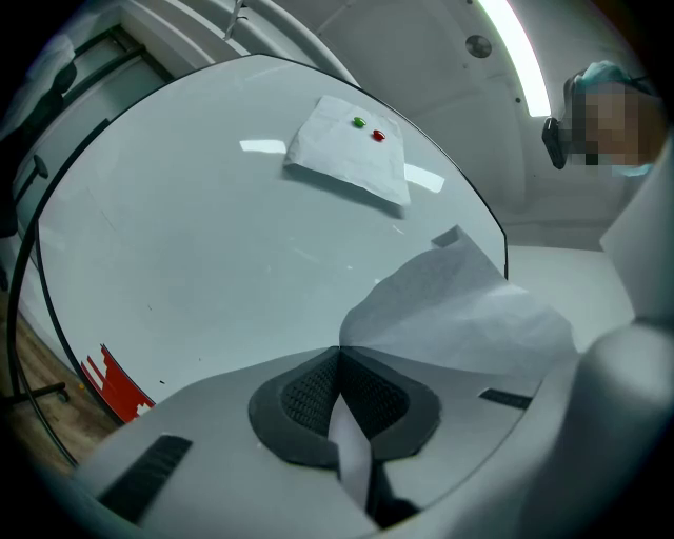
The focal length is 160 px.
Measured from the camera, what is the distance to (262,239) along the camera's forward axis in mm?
164

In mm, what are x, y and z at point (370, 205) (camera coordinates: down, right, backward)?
(-94, 47, -223)

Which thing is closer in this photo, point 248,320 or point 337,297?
point 248,320

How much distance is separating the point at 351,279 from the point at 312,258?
0.172 ft

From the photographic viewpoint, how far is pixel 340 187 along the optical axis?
0.697 ft

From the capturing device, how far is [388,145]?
276mm

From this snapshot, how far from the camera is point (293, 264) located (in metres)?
0.170

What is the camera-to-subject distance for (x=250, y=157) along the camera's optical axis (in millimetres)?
176

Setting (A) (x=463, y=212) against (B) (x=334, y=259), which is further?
(A) (x=463, y=212)

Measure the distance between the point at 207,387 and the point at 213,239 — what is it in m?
0.165

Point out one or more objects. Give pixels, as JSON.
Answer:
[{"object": "loose sheet", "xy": [453, 316]}]

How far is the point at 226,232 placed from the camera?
0.152 metres

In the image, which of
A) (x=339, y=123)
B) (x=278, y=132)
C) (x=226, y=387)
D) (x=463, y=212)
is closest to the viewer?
(x=226, y=387)

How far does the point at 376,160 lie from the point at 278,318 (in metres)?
0.293

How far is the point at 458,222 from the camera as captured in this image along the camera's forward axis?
30.6cm

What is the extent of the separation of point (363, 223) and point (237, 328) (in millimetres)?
198

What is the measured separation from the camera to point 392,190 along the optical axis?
0.236 m

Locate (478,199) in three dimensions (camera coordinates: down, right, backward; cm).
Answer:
(-23.2, 46.5, -40.0)
